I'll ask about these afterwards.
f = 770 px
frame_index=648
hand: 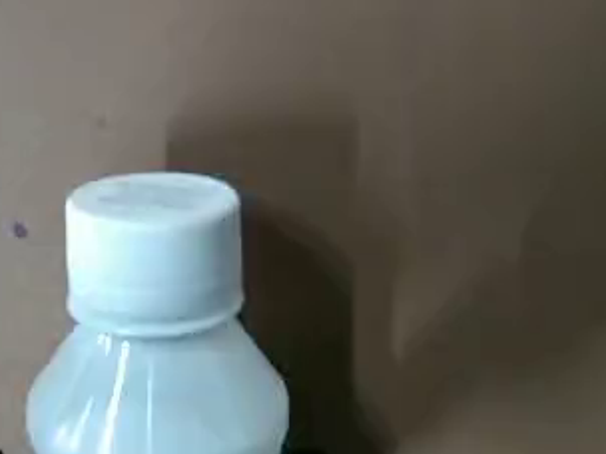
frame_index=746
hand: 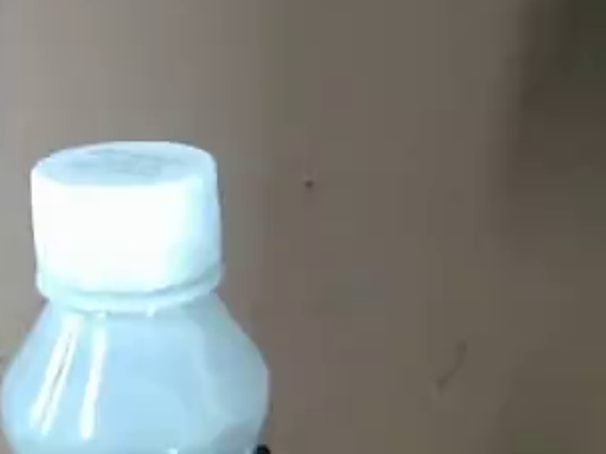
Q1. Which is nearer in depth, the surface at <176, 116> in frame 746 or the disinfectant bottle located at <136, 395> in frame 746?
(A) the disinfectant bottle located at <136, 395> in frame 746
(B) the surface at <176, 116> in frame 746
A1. A

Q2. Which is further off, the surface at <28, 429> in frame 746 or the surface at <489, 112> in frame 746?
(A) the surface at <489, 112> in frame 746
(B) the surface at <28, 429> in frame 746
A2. A

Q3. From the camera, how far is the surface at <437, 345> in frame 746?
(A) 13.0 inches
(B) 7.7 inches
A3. A

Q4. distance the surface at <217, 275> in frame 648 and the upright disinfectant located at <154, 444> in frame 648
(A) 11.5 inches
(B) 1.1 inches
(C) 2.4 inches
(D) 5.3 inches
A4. B

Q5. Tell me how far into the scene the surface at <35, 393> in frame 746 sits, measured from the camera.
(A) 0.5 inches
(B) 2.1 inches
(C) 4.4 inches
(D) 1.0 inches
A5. C

